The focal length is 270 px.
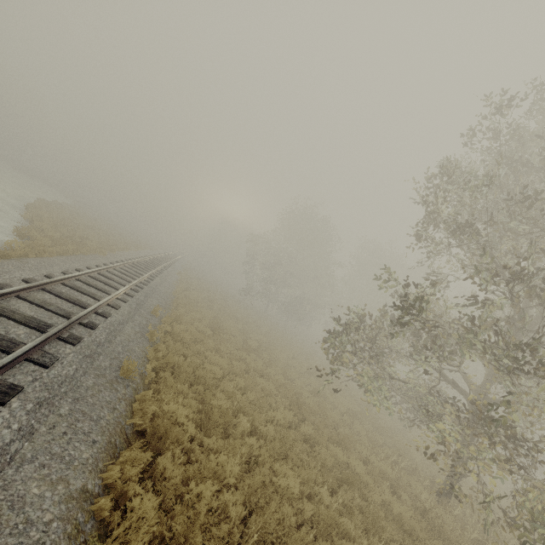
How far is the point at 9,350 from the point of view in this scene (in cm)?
495

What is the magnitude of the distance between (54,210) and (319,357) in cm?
2813

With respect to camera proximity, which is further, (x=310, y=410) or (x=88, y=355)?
(x=310, y=410)

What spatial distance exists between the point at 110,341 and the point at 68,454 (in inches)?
162

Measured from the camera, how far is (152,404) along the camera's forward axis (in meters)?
6.35

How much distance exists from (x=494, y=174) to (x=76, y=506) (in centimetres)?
1146

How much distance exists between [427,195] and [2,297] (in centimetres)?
1215

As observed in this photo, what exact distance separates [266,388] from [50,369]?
7.78m

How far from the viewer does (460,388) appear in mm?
11312

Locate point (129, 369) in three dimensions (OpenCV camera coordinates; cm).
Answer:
(-338, 229, 645)

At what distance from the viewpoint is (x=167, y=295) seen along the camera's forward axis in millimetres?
17344

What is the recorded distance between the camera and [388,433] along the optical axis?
14.3 meters

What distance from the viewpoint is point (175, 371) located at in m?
8.82

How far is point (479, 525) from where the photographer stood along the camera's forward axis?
9.05 meters

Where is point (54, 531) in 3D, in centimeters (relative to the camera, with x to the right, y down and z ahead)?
(-244, 290, 305)

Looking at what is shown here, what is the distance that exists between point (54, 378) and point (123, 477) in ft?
7.29

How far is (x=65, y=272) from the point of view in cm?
1029

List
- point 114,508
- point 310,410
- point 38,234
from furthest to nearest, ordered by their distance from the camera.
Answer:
1. point 38,234
2. point 310,410
3. point 114,508

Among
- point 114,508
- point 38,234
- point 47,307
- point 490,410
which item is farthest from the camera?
point 38,234

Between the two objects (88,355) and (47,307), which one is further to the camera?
(47,307)

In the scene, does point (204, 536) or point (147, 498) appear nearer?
point (147, 498)

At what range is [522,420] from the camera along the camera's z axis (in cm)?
1144

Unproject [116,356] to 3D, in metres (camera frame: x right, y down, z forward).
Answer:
(-4.09, 2.19, 7.13)
